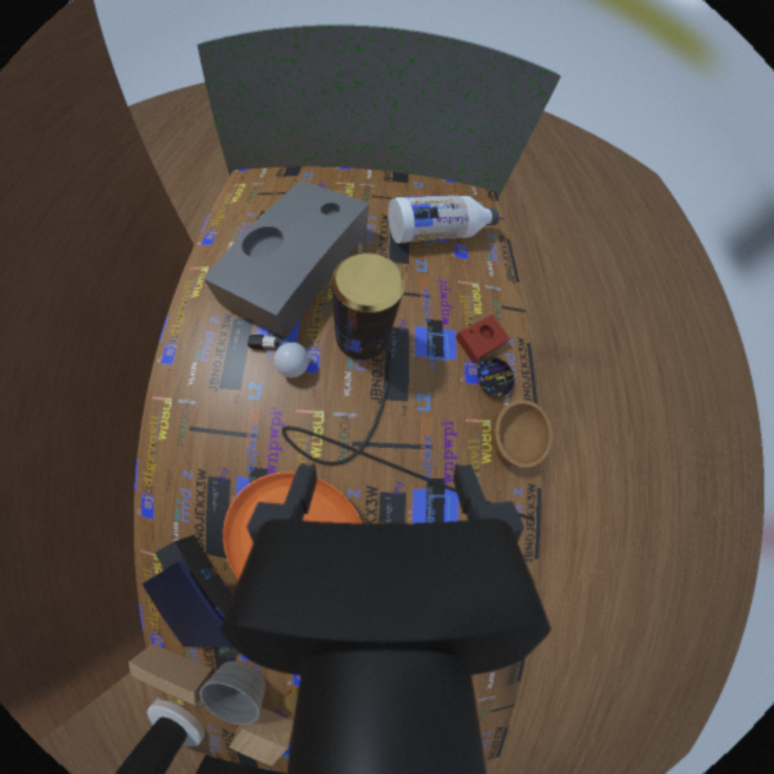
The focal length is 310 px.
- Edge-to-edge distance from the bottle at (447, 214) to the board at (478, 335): 0.134m
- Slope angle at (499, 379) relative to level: 1°
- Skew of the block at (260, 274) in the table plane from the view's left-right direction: 63°
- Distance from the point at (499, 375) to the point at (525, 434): 0.084m
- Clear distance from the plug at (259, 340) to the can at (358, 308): 0.074m
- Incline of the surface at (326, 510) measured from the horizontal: 0°
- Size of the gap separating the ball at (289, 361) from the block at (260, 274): 0.018m
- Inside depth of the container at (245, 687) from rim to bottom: 0.056m
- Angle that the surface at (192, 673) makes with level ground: 90°
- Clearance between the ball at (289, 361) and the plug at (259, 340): 0.016m
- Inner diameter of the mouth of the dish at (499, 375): 0.049m
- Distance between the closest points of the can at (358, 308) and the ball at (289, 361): 0.038m
